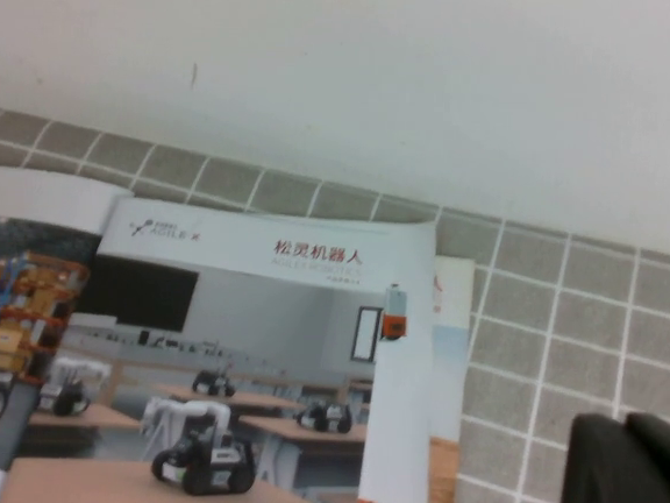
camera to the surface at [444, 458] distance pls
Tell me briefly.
From the viewpoint of this photo, the surface at [444, 458] is 42.8 centimetres away.

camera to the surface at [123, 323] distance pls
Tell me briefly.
From the viewpoint of this photo, the surface at [123, 323] is 48.0 centimetres away.

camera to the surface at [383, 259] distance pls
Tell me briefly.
From the viewpoint of this photo, the surface at [383, 259] is 51.1 centimetres away.

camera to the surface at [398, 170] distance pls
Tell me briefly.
From the viewpoint of this photo, the surface at [398, 170] is 52.9 centimetres away.

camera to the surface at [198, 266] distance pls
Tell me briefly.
From the viewpoint of this photo, the surface at [198, 266] is 50.7 centimetres away.

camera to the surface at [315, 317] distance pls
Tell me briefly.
From the viewpoint of this photo, the surface at [315, 317] is 48.4 centimetres away.

